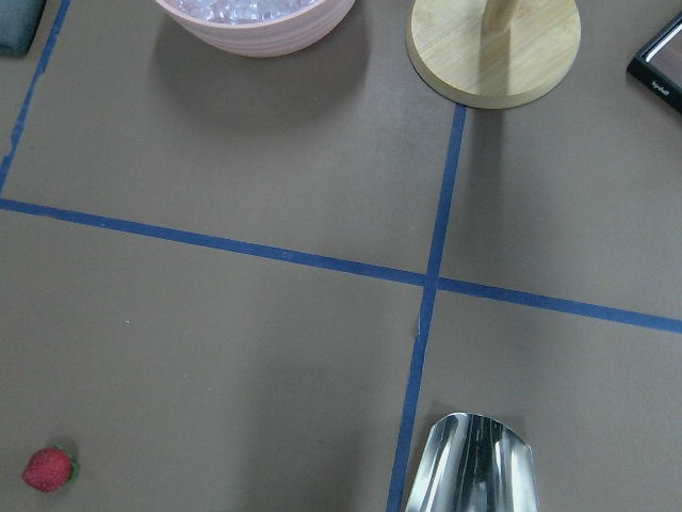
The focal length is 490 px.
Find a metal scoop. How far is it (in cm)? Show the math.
Pixel: (476, 464)
Edges: (420, 462), (532, 462)
Size in the image = 532 - 420 = 112 px
Physical size: about 8.0 cm
Distance = focal length * physical size / size in the image = 490 * 8.0 / 112 = 35.0 cm
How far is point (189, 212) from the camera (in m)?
0.431
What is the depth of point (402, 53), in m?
0.448
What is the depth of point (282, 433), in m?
0.385
